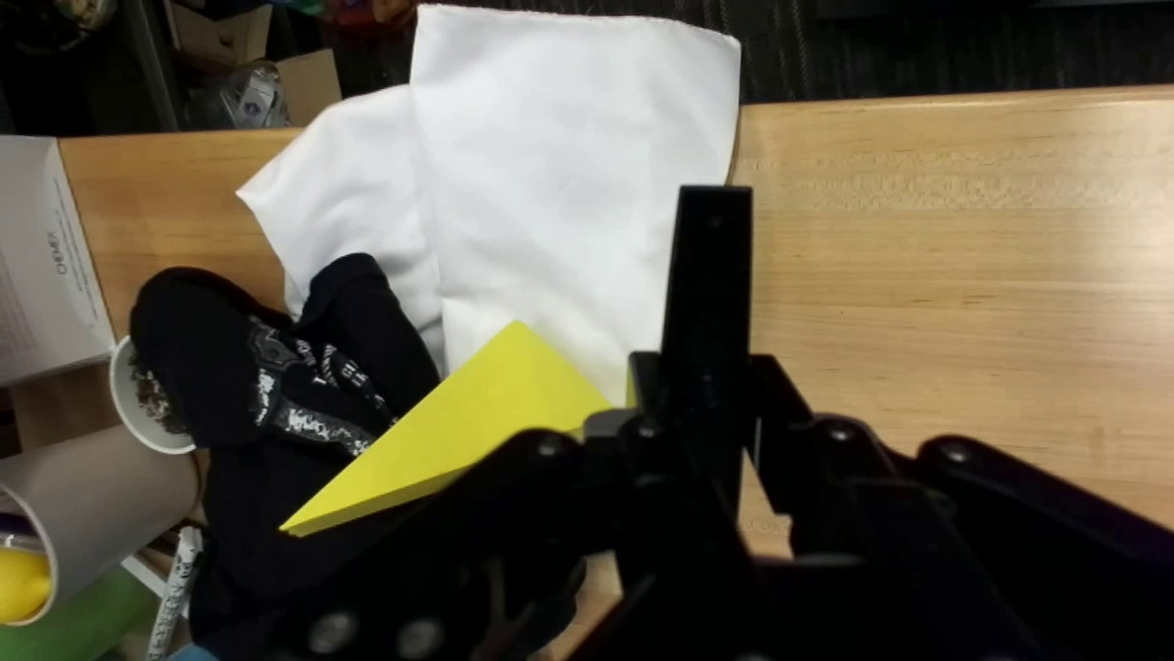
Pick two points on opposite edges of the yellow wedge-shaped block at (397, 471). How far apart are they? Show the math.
Physical span ~ 15.5 cm
Opposite edges: (300, 535), (566, 361)
Span in pixels = sqrt((566 - 300)**2 + (535 - 361)**2) = 318 px
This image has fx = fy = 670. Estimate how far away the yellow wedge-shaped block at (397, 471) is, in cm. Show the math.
Depth = focal length * physical span / span in pixels = 670 * 15.5 / 318 = 32.7 cm
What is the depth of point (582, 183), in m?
0.363
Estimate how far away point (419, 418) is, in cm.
33.0
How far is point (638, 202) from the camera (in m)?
0.360
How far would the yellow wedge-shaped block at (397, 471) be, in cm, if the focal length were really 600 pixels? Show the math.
Depth = focal length * physical span / span in pixels = 600 * 15.5 / 318 = 29.2 cm
